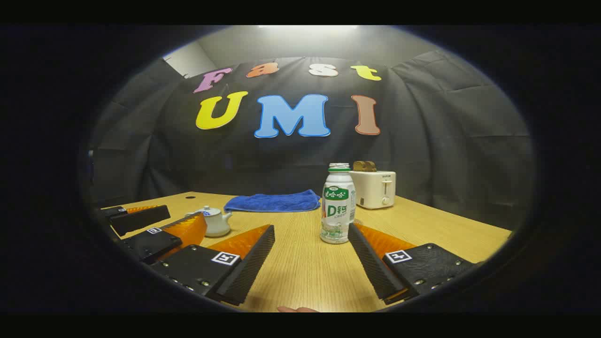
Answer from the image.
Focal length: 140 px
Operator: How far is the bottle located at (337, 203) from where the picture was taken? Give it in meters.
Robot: 0.233 meters
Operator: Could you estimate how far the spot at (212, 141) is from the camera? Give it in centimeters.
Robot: 63.7 centimeters
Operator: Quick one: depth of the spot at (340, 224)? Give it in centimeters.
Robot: 23.9 centimeters
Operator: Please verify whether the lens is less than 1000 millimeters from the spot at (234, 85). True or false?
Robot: True
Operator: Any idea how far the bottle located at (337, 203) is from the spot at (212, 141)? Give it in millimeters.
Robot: 739 millimeters
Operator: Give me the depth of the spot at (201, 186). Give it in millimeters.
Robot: 680 millimeters
